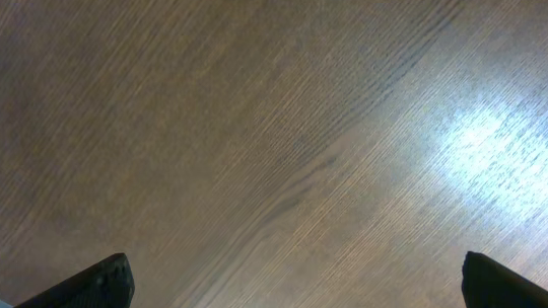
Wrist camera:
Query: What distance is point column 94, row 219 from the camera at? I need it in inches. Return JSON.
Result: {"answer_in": 12.0}
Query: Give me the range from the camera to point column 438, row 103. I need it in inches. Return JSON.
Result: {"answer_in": 11.1}
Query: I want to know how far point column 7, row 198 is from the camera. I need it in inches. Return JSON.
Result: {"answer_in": 11.8}
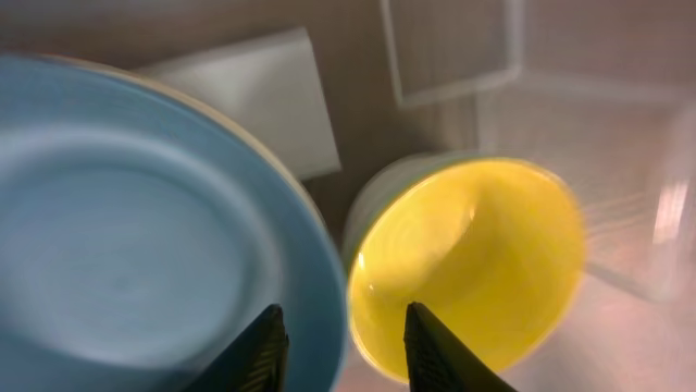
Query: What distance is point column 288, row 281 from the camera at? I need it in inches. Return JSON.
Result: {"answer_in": 7.1}
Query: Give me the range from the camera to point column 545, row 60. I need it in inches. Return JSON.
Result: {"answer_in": 8.7}
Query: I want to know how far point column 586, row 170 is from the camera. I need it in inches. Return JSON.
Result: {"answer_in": 10.0}
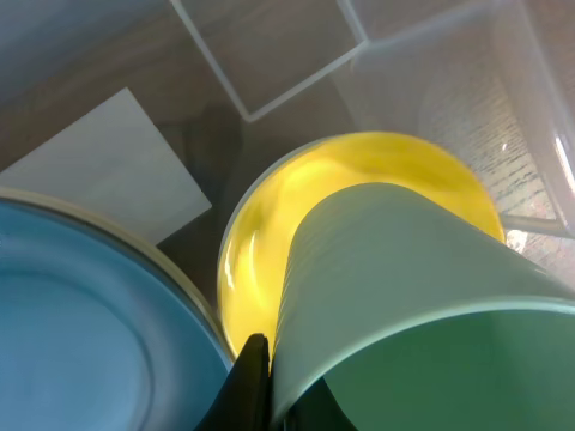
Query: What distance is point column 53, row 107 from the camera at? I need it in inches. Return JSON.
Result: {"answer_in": 7.4}
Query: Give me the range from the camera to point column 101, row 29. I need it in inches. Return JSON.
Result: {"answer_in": 7.3}
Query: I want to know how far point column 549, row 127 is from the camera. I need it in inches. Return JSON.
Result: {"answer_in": 9.4}
